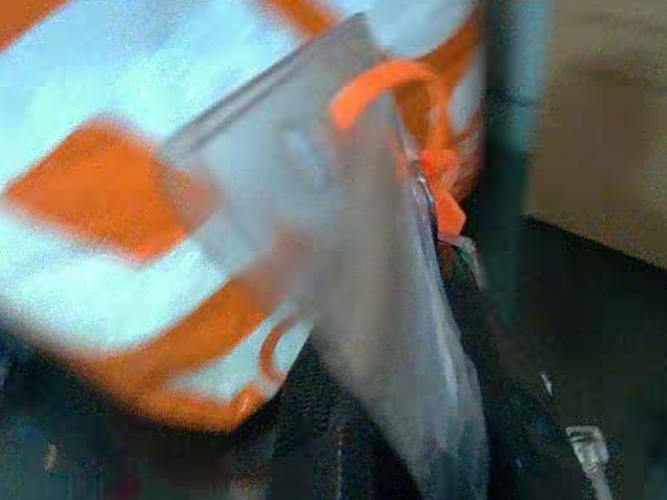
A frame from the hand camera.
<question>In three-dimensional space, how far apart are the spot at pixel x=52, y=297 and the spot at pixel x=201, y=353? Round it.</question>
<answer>Around 8 centimeters.</answer>
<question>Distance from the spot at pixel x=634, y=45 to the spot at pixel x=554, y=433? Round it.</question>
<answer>Around 31 centimeters.</answer>
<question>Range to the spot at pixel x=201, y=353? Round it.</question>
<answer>Around 29 centimeters.</answer>
